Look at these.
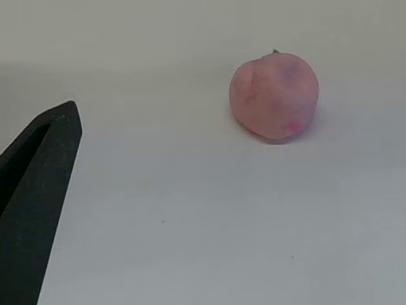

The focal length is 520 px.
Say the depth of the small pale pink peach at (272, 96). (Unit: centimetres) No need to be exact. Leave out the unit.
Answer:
36
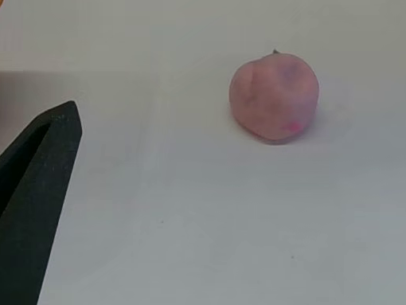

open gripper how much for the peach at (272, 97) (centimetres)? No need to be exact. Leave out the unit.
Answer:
7
